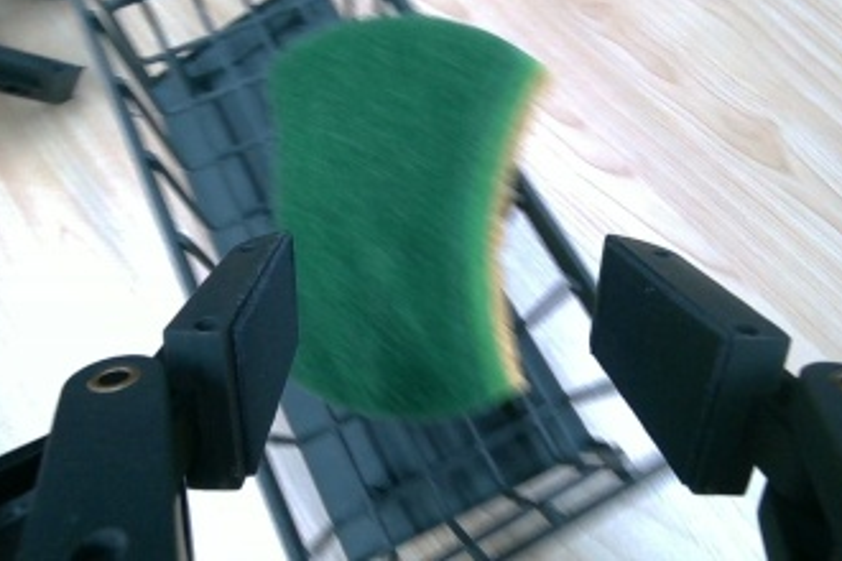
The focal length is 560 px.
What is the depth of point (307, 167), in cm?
14.7
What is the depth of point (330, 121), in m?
0.143
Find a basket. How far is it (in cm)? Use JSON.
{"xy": [450, 490], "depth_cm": 18.8}
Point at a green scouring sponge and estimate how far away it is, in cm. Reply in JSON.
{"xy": [401, 93], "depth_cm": 13.4}
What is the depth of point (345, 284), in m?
0.143
